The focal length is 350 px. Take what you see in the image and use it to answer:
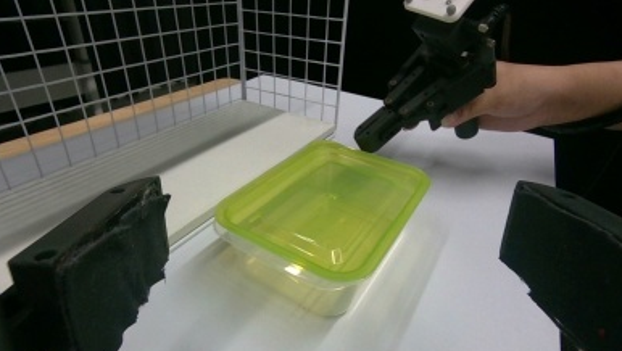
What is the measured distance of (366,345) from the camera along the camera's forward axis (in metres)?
0.205

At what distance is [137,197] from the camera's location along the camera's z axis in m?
0.078

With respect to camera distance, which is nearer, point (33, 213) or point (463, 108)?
point (33, 213)

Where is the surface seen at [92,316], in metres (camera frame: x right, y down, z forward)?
(-0.039, 0.025, 0.061)

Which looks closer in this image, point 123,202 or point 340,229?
point 123,202

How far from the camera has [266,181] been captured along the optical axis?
26.4 centimetres

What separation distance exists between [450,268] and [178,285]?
19.8 cm

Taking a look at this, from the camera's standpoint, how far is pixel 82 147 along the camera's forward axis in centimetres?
37.3

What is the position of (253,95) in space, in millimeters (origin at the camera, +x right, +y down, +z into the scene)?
(-93, -129, 564)

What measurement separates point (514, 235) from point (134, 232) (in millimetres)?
91

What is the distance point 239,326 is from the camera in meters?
0.211

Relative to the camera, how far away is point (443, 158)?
0.425 meters

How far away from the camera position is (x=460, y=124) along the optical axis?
36.4 centimetres

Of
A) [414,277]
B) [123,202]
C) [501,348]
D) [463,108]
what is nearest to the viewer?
[123,202]

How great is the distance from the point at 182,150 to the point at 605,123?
0.457 meters

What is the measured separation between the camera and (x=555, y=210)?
0.077 m

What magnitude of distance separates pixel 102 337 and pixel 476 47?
325mm

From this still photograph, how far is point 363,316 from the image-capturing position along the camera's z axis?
0.222 metres

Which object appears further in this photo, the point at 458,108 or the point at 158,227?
the point at 458,108

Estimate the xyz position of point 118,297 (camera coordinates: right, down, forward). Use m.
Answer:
(-0.039, 0.025, 0.069)

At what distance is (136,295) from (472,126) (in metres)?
0.364

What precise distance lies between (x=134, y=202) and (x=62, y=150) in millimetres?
364

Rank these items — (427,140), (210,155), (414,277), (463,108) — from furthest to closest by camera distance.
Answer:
(427,140)
(210,155)
(463,108)
(414,277)
